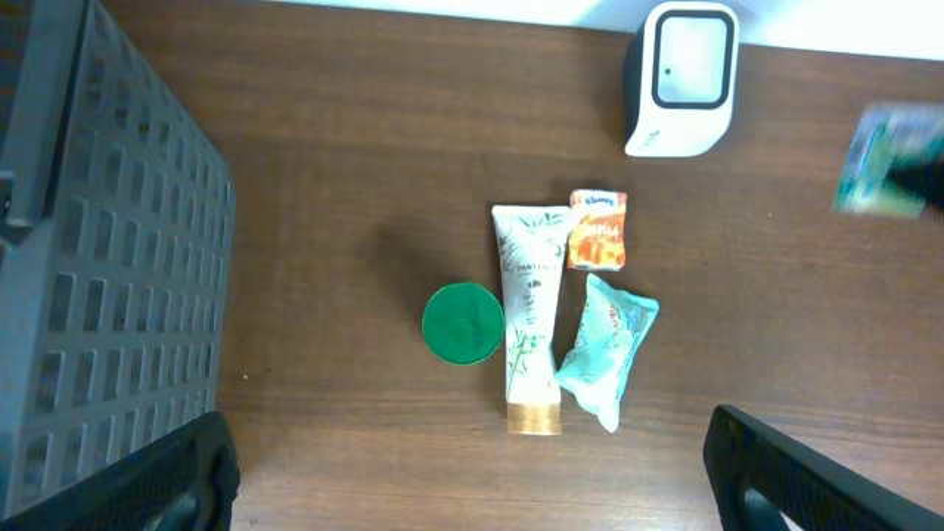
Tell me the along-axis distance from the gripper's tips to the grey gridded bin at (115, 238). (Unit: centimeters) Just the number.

17.3

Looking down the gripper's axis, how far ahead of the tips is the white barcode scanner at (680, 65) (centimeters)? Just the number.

40.1

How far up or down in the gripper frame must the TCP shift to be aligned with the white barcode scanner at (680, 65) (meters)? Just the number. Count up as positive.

0.046

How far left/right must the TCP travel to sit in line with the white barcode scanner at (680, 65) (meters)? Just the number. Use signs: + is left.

-0.188

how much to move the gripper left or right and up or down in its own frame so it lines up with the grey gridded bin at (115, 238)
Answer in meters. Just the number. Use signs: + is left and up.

[0.200, -0.030]

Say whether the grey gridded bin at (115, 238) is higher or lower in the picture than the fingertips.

higher

